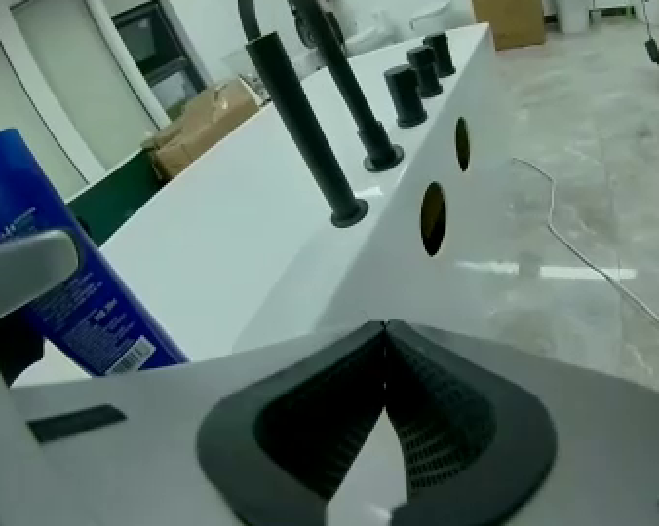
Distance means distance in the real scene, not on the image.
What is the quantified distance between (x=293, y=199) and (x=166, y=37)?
408.1 centimetres

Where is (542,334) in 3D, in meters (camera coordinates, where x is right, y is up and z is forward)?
(0.491, -0.196, 0.601)

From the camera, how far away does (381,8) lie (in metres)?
2.536

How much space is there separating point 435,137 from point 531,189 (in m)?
0.732

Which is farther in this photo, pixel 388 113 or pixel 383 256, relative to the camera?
pixel 388 113

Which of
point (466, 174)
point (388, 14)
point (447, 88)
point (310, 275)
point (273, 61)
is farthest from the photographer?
point (388, 14)

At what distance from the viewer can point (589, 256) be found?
62.1cm

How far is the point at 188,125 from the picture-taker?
2238mm

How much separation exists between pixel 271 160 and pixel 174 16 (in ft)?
12.822

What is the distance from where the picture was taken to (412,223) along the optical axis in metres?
0.344

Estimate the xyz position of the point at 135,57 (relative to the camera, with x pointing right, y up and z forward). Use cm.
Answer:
(-240.6, 218.2, 271.7)

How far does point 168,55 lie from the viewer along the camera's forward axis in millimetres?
2953

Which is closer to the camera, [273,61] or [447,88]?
[273,61]

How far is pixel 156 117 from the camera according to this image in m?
2.994

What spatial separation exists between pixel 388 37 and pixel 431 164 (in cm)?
336.1

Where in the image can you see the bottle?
[102,312]

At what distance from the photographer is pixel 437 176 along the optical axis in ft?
1.283

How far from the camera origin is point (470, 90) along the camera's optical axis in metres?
0.495
